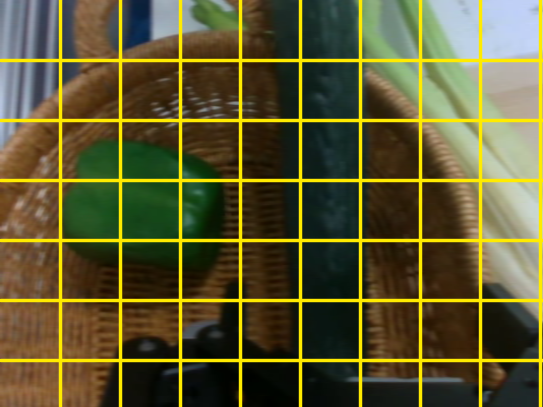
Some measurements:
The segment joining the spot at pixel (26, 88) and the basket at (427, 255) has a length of 13.5 in.
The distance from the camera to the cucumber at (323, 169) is 9.1 in.
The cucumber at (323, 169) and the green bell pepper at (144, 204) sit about 3.8 in from each other.
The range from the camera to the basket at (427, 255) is 10.4 in.
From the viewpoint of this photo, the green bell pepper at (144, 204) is 10.5 in away.
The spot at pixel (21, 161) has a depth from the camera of 11.4 in.
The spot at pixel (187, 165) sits 10.8 in from the camera.
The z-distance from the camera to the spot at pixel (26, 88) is 16.8 in.
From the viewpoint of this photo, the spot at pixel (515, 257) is 9.9 in away.
